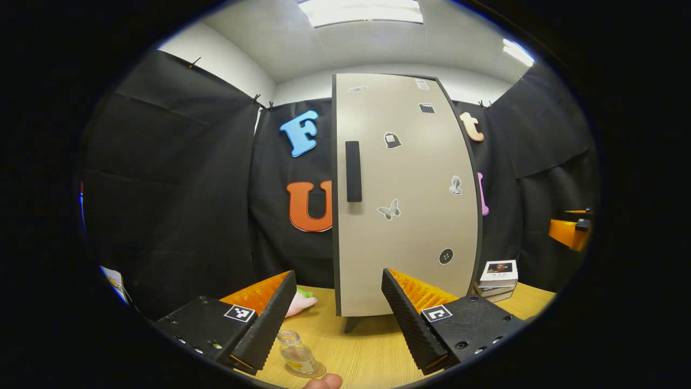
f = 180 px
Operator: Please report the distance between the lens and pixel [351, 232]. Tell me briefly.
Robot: 372 mm from the camera.
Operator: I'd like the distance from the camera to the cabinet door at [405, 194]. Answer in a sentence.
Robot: That's 371 mm.
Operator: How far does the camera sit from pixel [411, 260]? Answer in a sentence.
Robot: It's roughly 348 mm from the lens.
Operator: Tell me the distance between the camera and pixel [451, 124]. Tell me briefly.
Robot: 386 mm from the camera.
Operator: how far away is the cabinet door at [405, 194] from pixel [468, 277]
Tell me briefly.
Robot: Looks like 318 mm.
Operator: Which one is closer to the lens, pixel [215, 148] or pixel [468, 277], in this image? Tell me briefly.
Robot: Pixel [468, 277].
